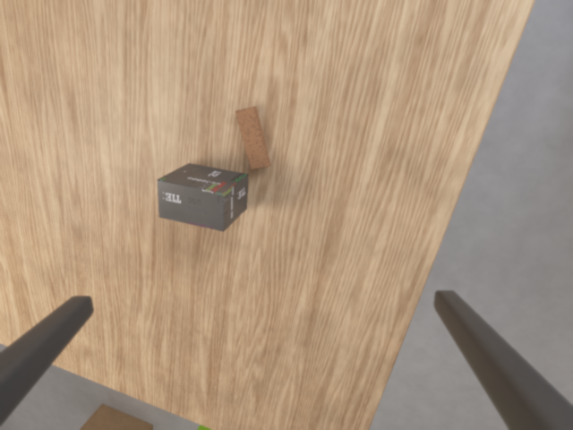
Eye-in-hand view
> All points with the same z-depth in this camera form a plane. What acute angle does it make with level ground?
28°
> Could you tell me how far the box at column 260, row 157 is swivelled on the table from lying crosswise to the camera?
76°
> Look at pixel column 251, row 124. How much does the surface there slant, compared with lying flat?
0°
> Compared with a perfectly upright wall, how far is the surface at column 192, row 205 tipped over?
90°
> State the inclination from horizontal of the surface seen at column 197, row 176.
90°
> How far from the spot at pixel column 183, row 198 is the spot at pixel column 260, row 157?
9 centimetres
